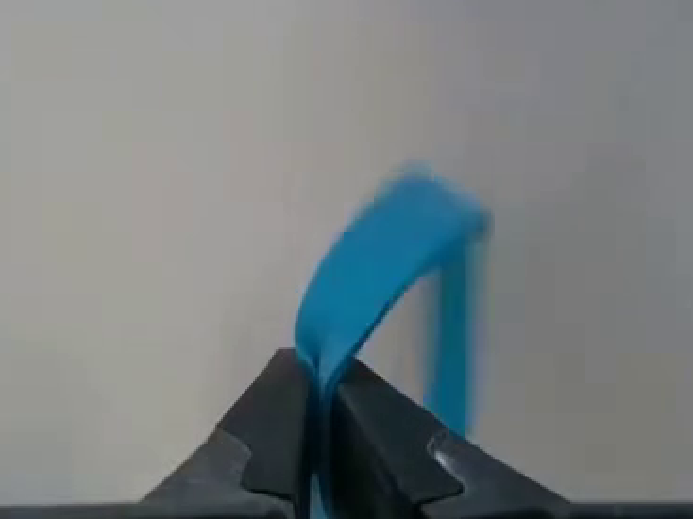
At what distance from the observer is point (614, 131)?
0.25 m

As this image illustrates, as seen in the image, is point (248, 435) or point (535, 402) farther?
point (535, 402)

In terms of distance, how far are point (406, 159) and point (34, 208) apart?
0.16 meters

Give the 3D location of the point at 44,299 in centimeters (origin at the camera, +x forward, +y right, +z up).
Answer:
(24.4, -12.8, -1.7)

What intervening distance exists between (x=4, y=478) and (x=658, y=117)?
30.0 centimetres

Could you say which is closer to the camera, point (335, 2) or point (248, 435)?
point (248, 435)

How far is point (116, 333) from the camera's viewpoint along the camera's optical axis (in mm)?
244

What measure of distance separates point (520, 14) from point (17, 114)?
21.0 cm

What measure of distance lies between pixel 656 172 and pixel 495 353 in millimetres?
90

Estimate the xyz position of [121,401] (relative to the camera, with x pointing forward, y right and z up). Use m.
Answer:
(0.243, -0.094, -0.059)

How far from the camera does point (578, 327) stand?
0.806 ft

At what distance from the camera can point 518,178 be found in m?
0.25

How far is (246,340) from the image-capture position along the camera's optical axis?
0.24 m

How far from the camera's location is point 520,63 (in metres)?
0.25

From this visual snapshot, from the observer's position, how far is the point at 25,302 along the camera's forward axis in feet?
0.80

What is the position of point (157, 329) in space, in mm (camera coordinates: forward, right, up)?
(244, -78, -29)

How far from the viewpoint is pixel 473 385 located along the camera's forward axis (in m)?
0.24

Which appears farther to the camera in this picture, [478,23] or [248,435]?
[478,23]

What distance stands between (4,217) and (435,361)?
7.46 inches

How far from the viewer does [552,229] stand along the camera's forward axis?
247 millimetres

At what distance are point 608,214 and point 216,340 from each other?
0.16 metres
